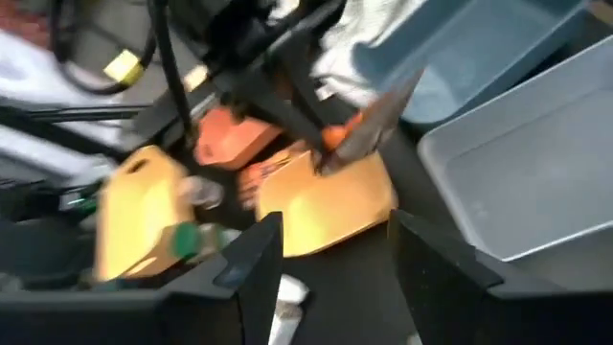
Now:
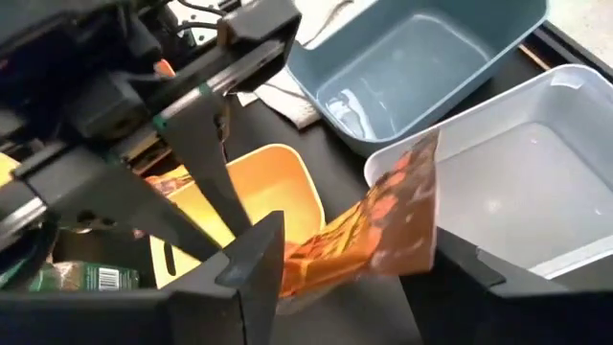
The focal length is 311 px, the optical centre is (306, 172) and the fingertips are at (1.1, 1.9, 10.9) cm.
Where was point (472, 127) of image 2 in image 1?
[531, 99]
